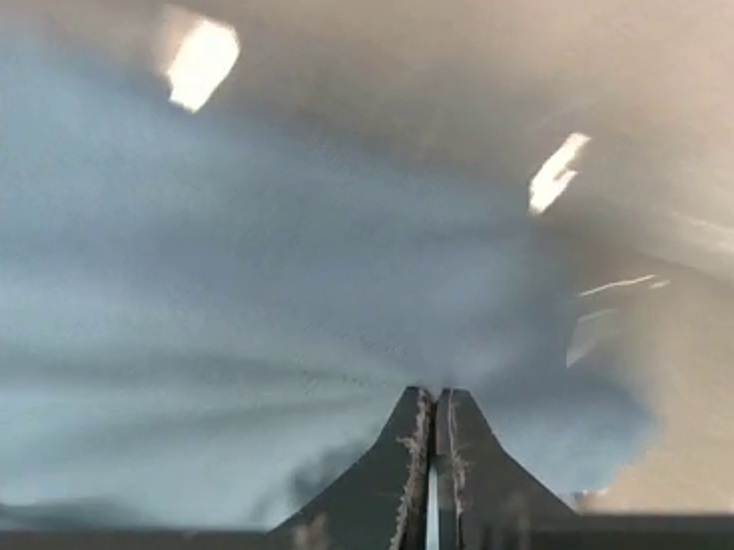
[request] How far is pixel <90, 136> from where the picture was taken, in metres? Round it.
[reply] 0.15 metres.
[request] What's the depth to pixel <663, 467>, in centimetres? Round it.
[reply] 25 centimetres.
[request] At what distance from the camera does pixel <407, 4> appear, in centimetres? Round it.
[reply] 24 centimetres.
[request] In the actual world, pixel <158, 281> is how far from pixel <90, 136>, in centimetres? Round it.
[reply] 3 centimetres.
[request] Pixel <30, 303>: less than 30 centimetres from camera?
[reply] Yes.
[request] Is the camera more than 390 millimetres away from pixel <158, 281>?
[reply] No.
